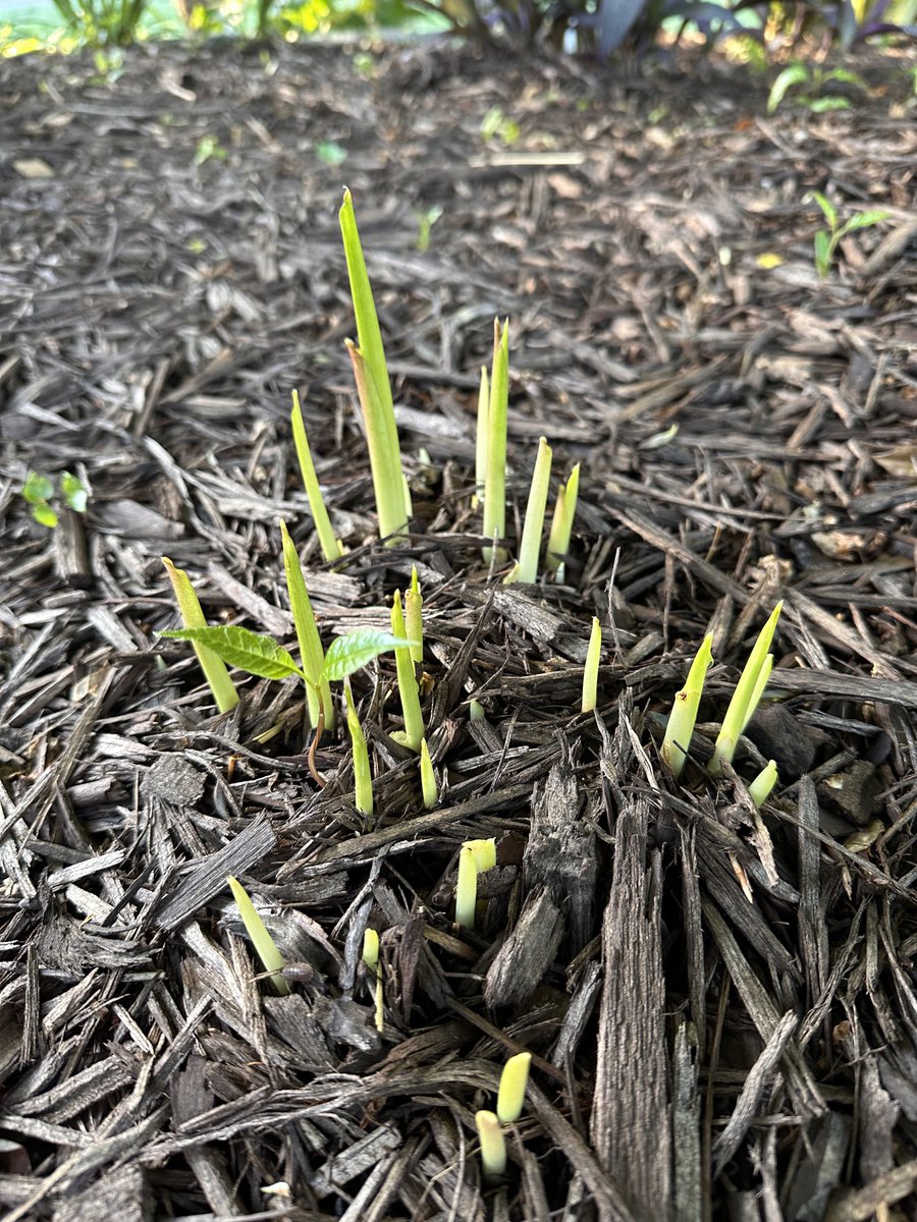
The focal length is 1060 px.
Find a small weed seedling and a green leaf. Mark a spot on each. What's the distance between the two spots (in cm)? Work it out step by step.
Small weed seedling: at (838, 230), depth ≈ 65.0 cm
Green leaf: at (243, 649), depth ≈ 35.9 cm
Offset across the image ≈ 39.3 cm
Depth offset = 65.0 - 35.9 = 29.1 cm
Distance = sqrt(offset across the image^2 + depth offset^2) = sqrt(39.3^2 + 29.1^2) = 48.9 cm
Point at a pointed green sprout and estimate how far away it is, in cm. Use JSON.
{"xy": [374, 386], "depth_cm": 39.8}
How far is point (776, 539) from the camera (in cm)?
49.6
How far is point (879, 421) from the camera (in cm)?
54.6
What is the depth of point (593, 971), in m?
0.342
